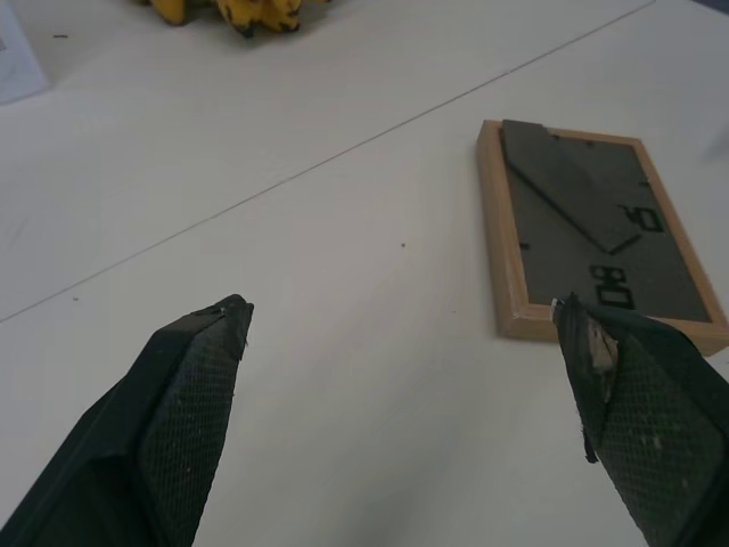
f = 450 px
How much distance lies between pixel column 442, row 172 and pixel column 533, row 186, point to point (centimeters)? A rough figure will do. approx. 6 centimeters
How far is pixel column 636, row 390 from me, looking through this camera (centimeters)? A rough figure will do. approx. 7 centimeters
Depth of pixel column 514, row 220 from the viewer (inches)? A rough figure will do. approx. 10 inches
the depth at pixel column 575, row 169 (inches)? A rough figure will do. approx. 11 inches
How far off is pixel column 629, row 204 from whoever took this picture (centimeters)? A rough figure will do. approx. 28 centimeters
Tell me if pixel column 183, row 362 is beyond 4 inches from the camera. no
